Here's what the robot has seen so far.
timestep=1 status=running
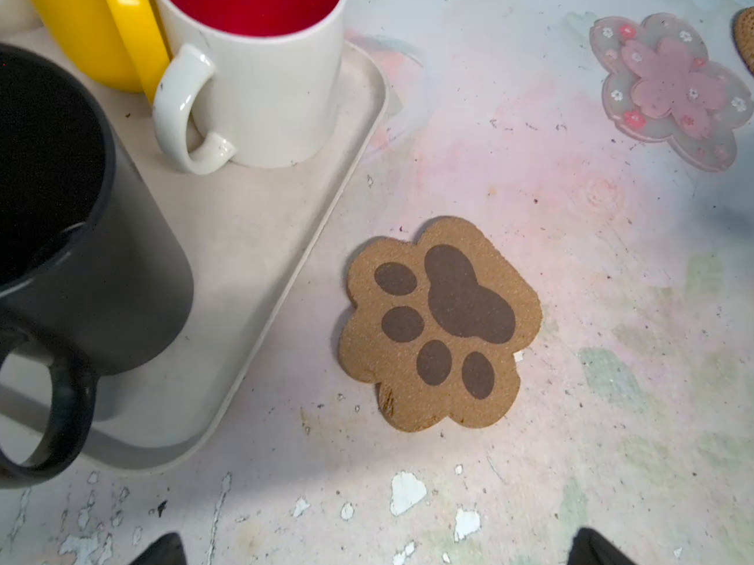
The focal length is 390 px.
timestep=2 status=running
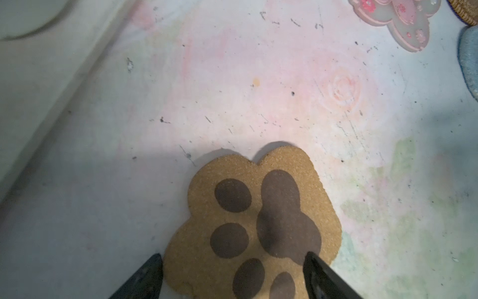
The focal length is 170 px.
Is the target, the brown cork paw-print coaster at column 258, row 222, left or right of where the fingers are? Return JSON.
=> {"answer": "right"}
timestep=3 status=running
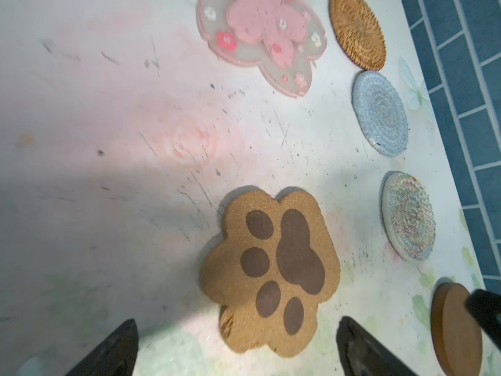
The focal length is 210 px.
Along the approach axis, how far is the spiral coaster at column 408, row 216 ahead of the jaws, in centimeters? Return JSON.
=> {"answer_cm": 16}
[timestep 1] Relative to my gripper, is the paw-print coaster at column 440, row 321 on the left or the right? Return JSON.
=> {"answer": "right"}
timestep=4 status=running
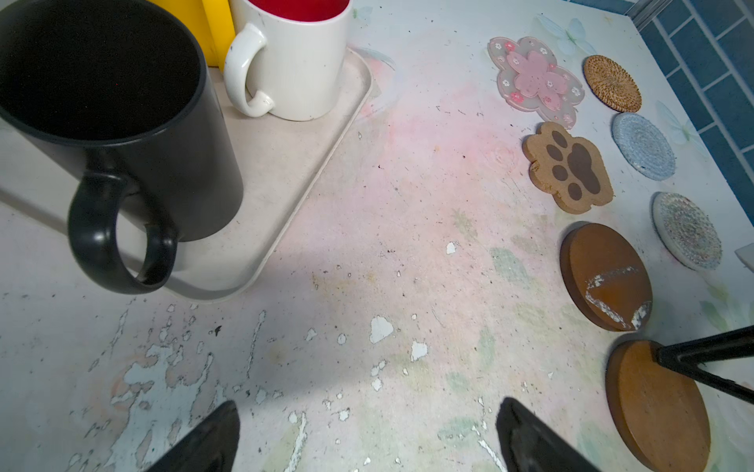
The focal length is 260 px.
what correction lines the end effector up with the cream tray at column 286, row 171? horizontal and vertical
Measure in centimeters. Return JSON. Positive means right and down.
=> {"right_cm": -7, "down_cm": -4}
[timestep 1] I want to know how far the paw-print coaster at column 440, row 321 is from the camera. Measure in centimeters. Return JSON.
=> {"answer_cm": 23}
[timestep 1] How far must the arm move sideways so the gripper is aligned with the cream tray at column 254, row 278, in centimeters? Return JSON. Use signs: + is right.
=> {"right_cm": -7}
